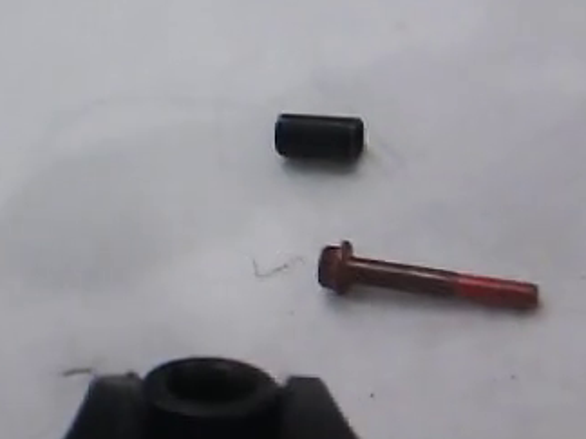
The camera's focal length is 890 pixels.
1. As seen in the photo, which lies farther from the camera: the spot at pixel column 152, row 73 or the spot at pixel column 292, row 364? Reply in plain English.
Seen from the camera, of the spot at pixel column 152, row 73 and the spot at pixel column 292, row 364 the further one is the spot at pixel column 152, row 73.
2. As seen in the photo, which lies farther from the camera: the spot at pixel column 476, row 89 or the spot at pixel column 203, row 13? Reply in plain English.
Seen from the camera, of the spot at pixel column 476, row 89 and the spot at pixel column 203, row 13 the further one is the spot at pixel column 203, row 13.
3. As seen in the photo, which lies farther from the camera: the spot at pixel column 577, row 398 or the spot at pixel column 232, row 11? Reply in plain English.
Seen from the camera, of the spot at pixel column 577, row 398 and the spot at pixel column 232, row 11 the further one is the spot at pixel column 232, row 11.
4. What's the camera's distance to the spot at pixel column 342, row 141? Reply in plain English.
Along the camera's viewing axis, the spot at pixel column 342, row 141 is 35.2 cm out.
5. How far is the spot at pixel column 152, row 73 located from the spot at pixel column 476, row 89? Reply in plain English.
In the real scene, the spot at pixel column 152, row 73 and the spot at pixel column 476, row 89 are separated by 15.0 cm, point to point.
